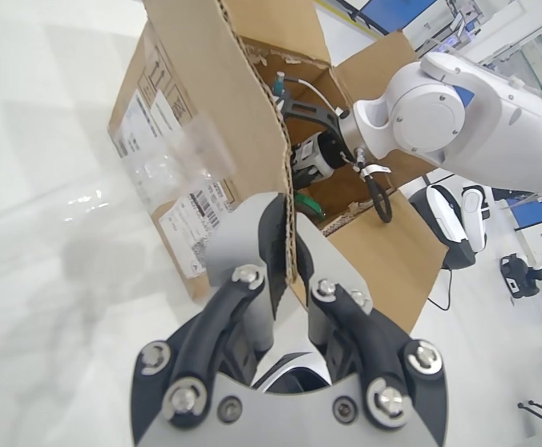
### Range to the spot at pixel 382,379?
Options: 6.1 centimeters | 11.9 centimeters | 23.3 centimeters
6.1 centimeters

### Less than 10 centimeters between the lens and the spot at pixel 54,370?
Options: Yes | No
No

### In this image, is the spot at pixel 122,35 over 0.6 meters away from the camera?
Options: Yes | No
No

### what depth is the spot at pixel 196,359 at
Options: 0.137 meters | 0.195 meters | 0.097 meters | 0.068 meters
0.068 meters

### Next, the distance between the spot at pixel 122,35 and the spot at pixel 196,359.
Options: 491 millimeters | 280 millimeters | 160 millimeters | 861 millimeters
491 millimeters

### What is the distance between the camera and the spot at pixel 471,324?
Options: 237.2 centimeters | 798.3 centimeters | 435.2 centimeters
237.2 centimeters

